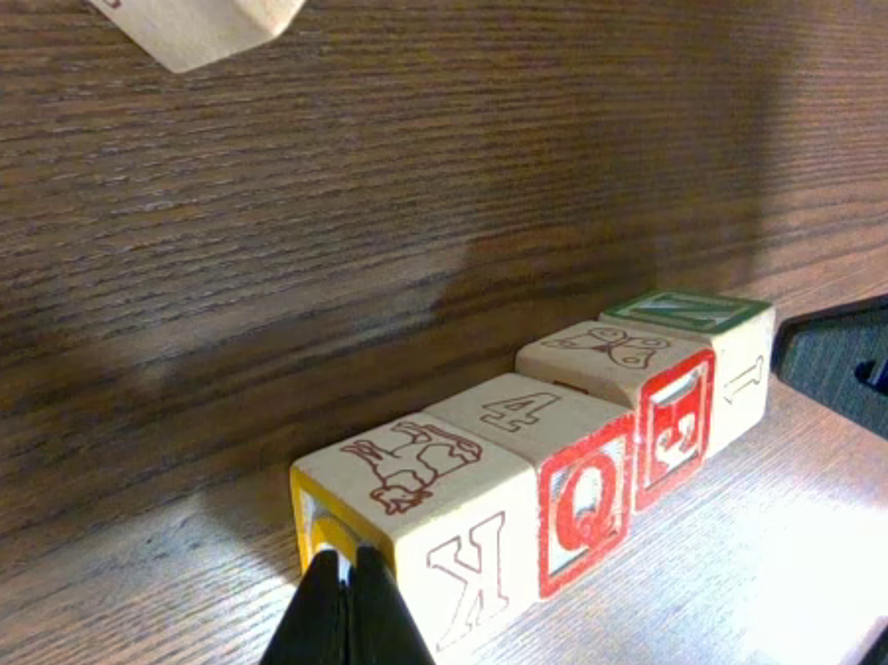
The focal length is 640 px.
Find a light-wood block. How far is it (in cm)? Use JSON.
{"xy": [642, 371], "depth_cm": 12.6}
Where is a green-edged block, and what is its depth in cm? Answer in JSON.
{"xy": [709, 314], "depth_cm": 15.1}
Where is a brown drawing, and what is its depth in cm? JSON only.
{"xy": [411, 464], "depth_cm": 10.9}
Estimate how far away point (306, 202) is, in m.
0.106
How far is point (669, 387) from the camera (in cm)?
12.7
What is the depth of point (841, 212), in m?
0.244
